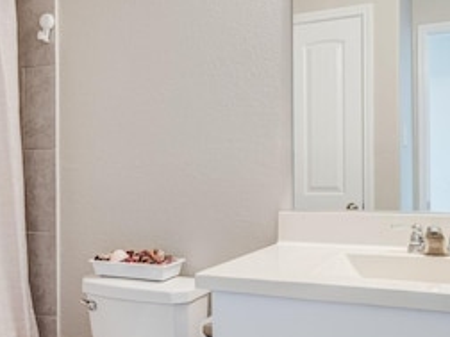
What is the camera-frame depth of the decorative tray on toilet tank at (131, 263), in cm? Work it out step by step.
Edge pixels: (89, 261), (185, 261)
Real size parallel to the image plane ≈ 31.4 cm
Apparent size = 185 - 89 = 96 px
Focal length ≈ 520 px
Depth = focal length · real size / apparent size = 520 · 31.4 / 96 = 170.1 cm
